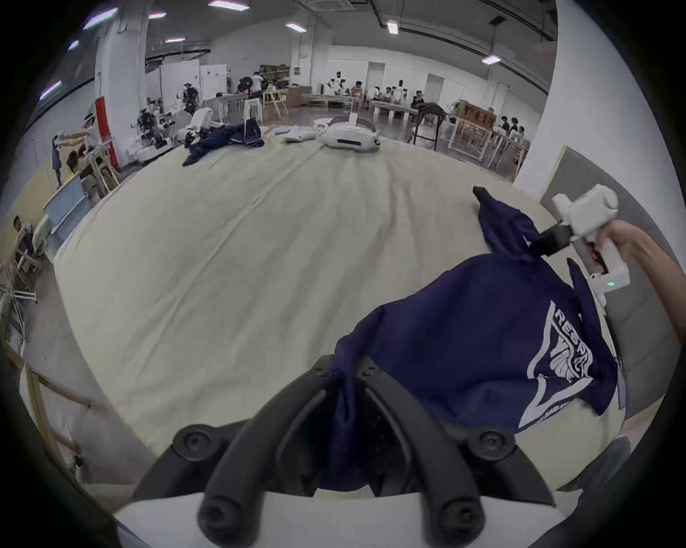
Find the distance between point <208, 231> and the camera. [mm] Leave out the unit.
275
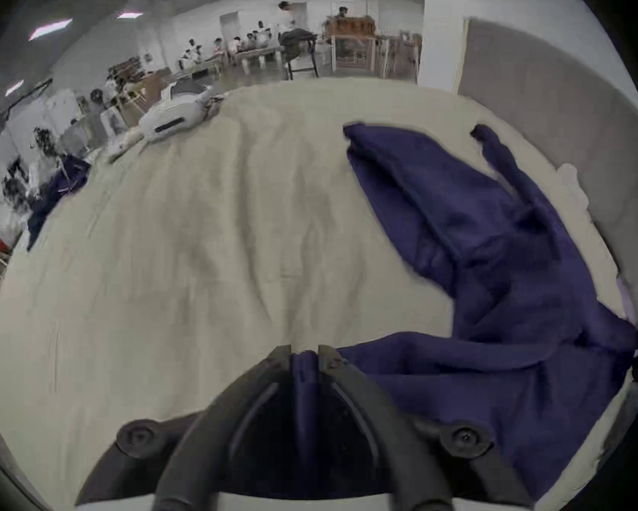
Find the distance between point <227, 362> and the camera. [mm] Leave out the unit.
135
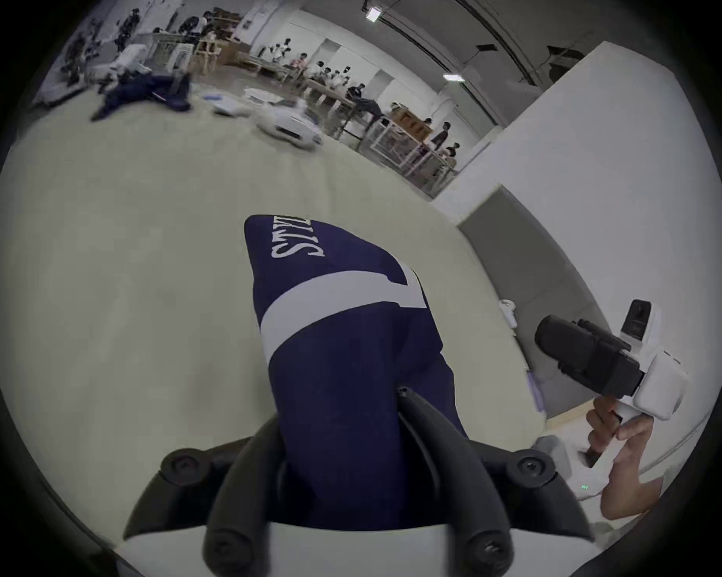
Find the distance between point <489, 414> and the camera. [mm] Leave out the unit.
354
